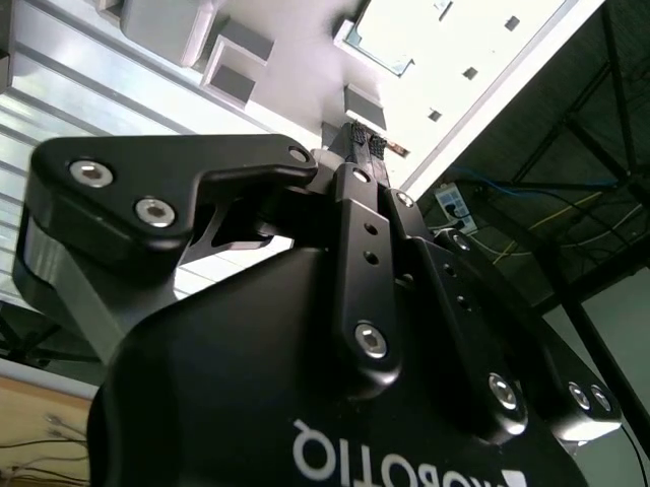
**Which one's nearer, the spot at pixel (219, 136) or the spot at pixel (548, 50)?
Options: the spot at pixel (219, 136) | the spot at pixel (548, 50)**
the spot at pixel (219, 136)

**How far away does the spot at pixel (544, 223) sit from the point where this was shot?
Options: 140cm | 589cm | 287cm**
140cm

**What's the spatial distance between the spot at pixel (544, 223) and the spot at pixel (419, 75)?
Options: 245cm | 857cm | 131cm | 458cm**
131cm

**I'd like the distance from the camera to the spot at pixel (161, 276).
Options: 5cm | 12cm | 8cm**
8cm

**Tell me: the spot at pixel (419, 75) or the spot at pixel (479, 467), which is nearer the camera?
Options: the spot at pixel (419, 75) | the spot at pixel (479, 467)**
the spot at pixel (479, 467)

**Say the depth of the spot at pixel (230, 21).
Options: 27cm | 19cm**
27cm

